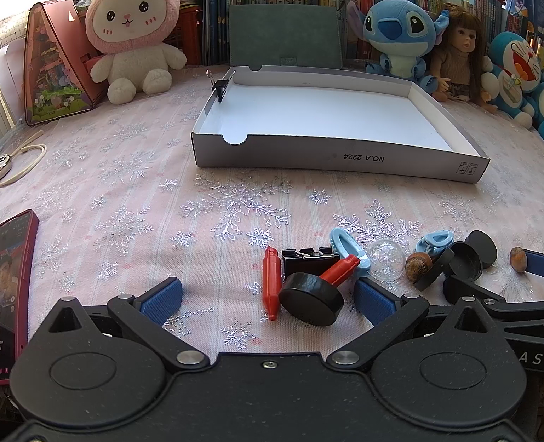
how far away is pixel (379, 192) from the camera in this shot
A. 21.5cm
B. 12.6cm
Answer: A
How far is pixel (233, 157) to pixel (185, 42)?
A. 39.7cm
B. 20.5cm
Answer: A
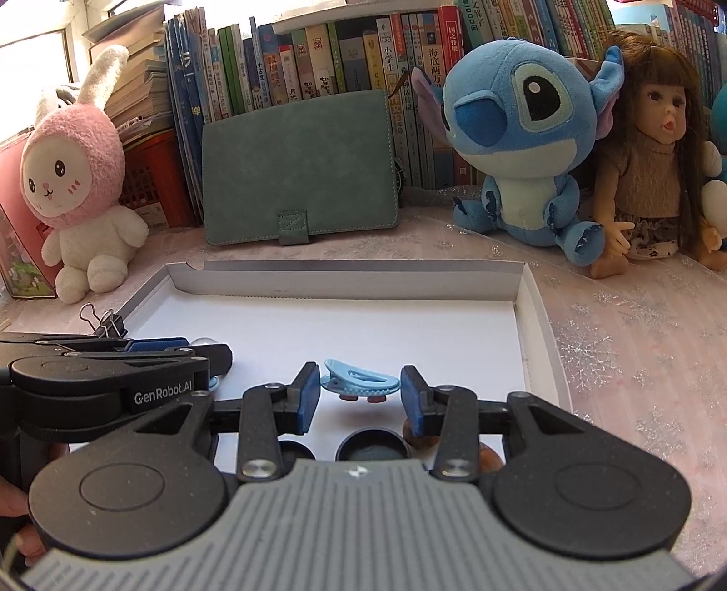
how far away is pixel (375, 97) from the camera in this shot
A. 16.1cm
B. 59.8cm
C. 31.1cm
D. 8.4cm
Answer: C
How far is pixel (298, 100) to pixel (625, 425)?
A. 43.6cm
B. 186.8cm
C. 90.2cm
D. 386.6cm
Answer: A
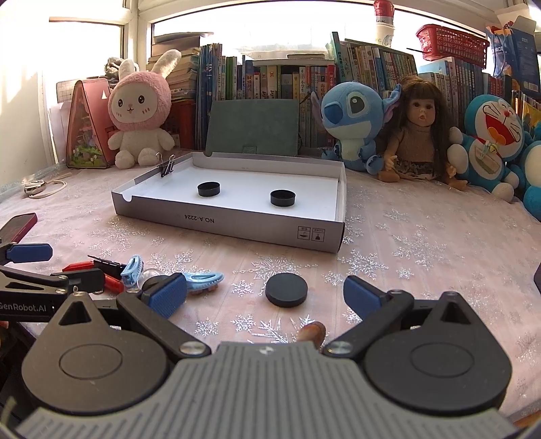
how far away is pixel (89, 261) from the camera in this shot
A. 12.3cm
B. 4.2cm
C. 7.2cm
D. 21.1cm
Answer: D
How far is pixel (336, 185) to pixel (424, 144)?
A. 14.7cm
B. 42.2cm
C. 24.9cm
Answer: C
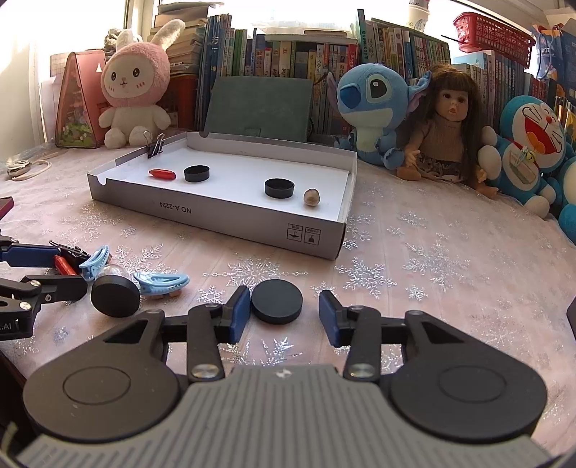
how far away is pixel (340, 381) from the camera in this shot
A. 10.8cm
B. 5.3cm
Answer: B
How far is pixel (186, 75) to pixel (442, 134)?
A. 27.9cm
B. 55.9cm
Answer: B
